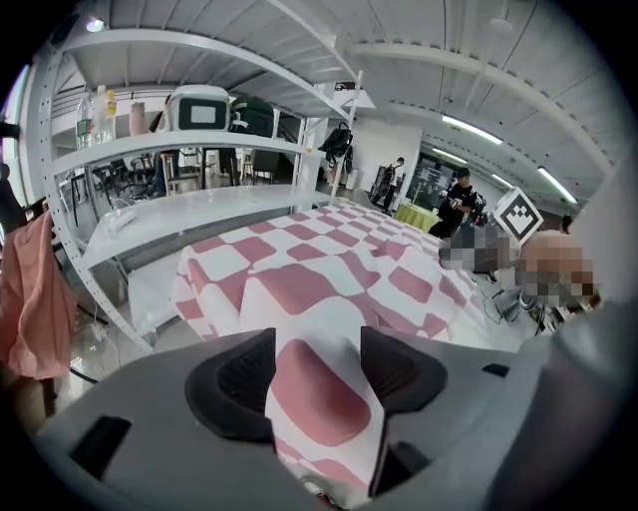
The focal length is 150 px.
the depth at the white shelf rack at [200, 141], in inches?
Maybe 17.7 inches.
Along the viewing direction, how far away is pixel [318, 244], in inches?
Somewhere near 14.0 inches.
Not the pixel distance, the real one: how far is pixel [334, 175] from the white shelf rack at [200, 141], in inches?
The distance is about 187.5 inches.
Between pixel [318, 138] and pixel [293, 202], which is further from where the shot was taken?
Pixel [318, 138].
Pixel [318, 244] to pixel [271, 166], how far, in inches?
Approximately 94.2 inches.
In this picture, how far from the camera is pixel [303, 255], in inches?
Roughly 12.0 inches from the viewpoint.
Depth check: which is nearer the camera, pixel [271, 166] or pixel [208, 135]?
Looks like pixel [208, 135].
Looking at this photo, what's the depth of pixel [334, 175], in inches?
Maybe 181.4 inches.
